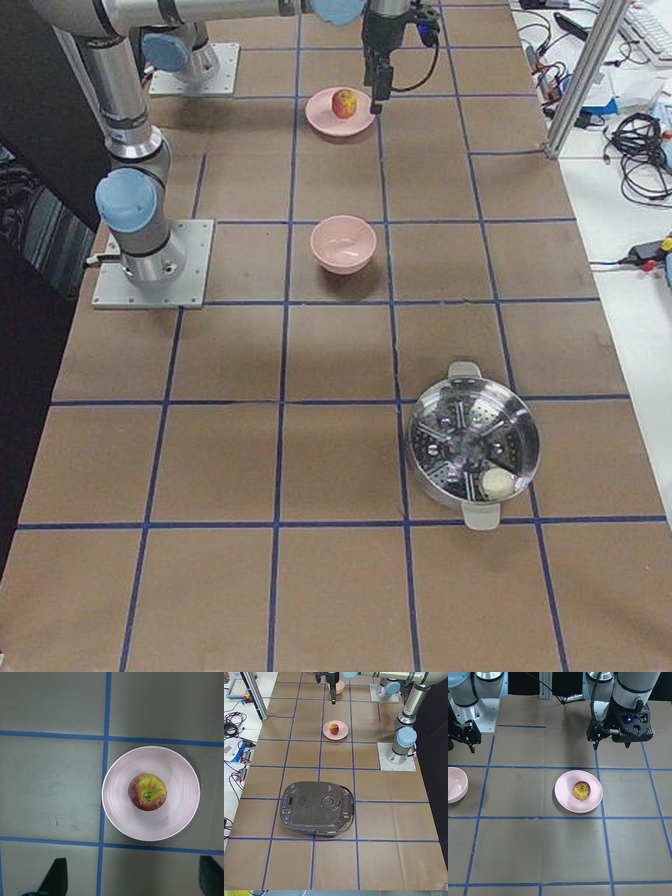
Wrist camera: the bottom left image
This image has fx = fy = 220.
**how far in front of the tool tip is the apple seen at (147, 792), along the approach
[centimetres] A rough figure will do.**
24 centimetres

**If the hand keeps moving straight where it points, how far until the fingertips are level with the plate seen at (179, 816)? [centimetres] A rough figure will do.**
30 centimetres

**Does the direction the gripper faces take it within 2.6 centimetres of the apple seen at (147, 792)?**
no

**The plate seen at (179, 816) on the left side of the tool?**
no

